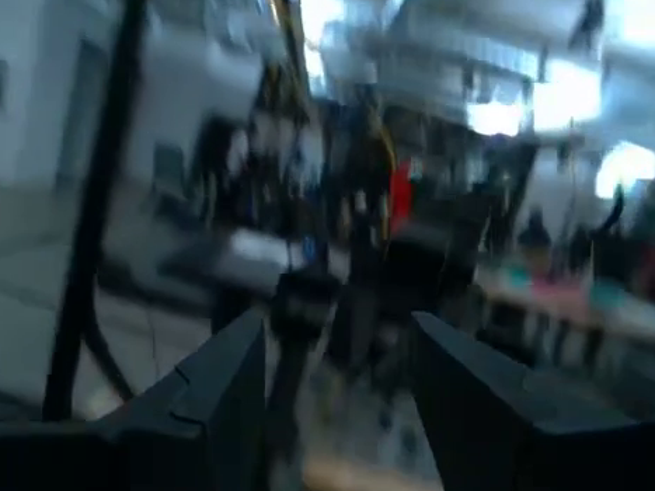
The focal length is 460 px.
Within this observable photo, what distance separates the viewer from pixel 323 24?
374.2 cm

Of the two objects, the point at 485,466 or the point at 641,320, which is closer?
the point at 485,466

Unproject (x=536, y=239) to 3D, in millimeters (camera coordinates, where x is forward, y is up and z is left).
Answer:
(3969, 53, -1744)

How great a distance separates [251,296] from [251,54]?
3758 mm

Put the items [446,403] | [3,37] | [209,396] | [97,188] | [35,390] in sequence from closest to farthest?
[209,396], [446,403], [97,188], [35,390], [3,37]

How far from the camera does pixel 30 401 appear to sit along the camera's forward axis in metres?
0.78

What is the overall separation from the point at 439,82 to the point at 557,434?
13.695 ft

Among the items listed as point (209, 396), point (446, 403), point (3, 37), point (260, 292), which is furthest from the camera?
point (3, 37)

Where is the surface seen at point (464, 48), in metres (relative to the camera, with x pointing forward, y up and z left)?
(3.828, 1.619, -1.117)

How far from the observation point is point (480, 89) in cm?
386.8

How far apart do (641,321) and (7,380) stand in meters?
2.41

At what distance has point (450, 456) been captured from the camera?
86 millimetres

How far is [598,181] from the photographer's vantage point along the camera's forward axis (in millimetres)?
3891

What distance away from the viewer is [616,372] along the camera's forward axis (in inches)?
91.67

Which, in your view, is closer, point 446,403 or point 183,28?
point 446,403

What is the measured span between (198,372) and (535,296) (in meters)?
2.25

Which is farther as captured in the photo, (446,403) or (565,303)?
(565,303)

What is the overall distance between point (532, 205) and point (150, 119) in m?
3.55

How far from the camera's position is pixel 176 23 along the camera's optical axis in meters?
4.13

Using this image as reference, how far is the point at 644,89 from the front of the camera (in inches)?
146.81

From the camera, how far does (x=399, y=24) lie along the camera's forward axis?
3790 millimetres

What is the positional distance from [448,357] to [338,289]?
0.28m

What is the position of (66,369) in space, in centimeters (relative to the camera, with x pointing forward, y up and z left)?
(69.4, -20.0, 42.0)
